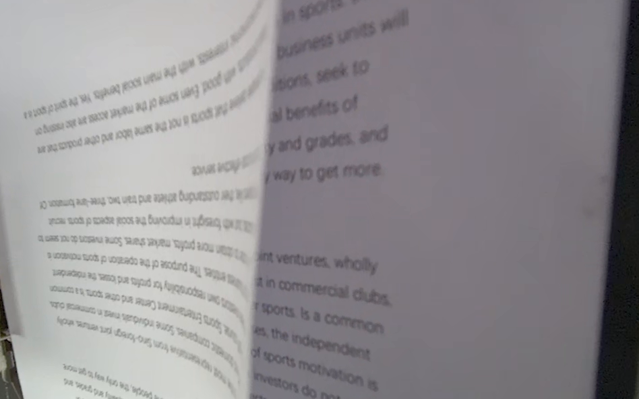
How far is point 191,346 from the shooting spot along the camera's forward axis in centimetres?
13.0

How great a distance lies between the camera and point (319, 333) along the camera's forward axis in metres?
0.108

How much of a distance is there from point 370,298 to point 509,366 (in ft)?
0.093

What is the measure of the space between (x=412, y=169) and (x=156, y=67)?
2.98 inches

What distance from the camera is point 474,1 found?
8.8cm

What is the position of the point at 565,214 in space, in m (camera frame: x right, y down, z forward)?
(0.039, 0.003, 0.084)

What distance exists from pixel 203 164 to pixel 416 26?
5.9cm

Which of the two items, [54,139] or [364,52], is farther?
[54,139]

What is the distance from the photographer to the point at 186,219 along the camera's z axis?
125mm

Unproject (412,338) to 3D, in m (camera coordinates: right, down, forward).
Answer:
(0.019, 0.028, 0.097)

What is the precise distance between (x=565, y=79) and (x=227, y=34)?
0.070 metres

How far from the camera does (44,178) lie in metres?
0.157

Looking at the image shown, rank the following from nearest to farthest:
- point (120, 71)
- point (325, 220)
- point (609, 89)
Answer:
point (609, 89) → point (325, 220) → point (120, 71)

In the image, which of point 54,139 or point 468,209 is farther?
point 54,139

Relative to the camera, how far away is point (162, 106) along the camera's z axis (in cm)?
12.5

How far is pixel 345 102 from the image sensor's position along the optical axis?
10.0cm

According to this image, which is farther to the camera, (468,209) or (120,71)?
(120,71)

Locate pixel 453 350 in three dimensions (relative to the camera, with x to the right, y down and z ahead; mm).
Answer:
(26, 28, 93)

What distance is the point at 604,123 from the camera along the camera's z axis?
0.267 ft

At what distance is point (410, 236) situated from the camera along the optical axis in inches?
3.77

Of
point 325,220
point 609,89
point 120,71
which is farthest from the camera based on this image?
point 120,71

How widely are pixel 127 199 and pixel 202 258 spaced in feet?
0.113

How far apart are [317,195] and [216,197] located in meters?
0.031
